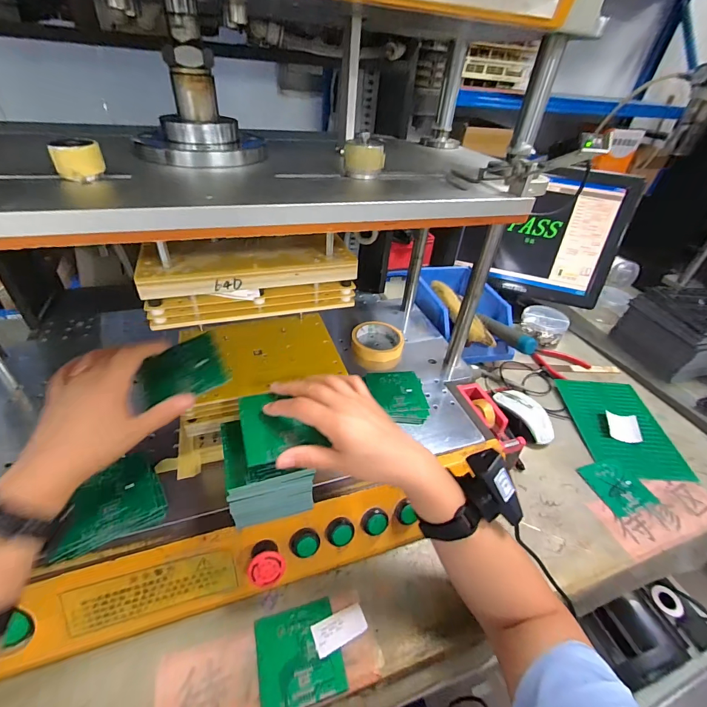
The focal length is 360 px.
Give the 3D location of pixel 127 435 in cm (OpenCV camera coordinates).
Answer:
(-19.9, 7.2, 31.7)

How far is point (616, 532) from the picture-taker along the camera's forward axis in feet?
1.64

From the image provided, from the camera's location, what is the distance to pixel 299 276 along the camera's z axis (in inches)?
13.50

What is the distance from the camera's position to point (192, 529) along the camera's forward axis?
38.7cm

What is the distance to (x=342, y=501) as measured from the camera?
44.8 cm

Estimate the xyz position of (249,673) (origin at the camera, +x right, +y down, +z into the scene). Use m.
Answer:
(-0.102, 0.313, 0.352)

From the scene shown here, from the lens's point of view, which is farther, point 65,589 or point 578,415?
point 578,415

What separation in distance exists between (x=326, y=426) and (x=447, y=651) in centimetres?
27.5

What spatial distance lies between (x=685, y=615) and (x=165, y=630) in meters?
0.75

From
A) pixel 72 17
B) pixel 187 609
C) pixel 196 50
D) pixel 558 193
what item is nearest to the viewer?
pixel 196 50

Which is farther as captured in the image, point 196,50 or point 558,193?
point 558,193

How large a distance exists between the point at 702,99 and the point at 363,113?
79.5 cm

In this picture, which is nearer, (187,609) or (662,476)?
(187,609)

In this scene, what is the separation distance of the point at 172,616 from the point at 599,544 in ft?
1.73

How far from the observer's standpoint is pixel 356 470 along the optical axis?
1.063 feet

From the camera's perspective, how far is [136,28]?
0.44 meters

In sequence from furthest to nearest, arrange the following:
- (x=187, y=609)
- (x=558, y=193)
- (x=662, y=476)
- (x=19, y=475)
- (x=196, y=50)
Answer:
(x=558, y=193)
(x=662, y=476)
(x=187, y=609)
(x=196, y=50)
(x=19, y=475)

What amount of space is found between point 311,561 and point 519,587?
0.726ft

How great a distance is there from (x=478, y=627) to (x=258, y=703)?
0.748 ft

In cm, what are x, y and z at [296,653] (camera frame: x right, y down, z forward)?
(-5.8, 30.5, 36.6)

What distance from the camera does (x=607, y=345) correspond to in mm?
893

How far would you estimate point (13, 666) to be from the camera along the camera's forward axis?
32.4 centimetres

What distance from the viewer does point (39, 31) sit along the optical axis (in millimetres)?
446
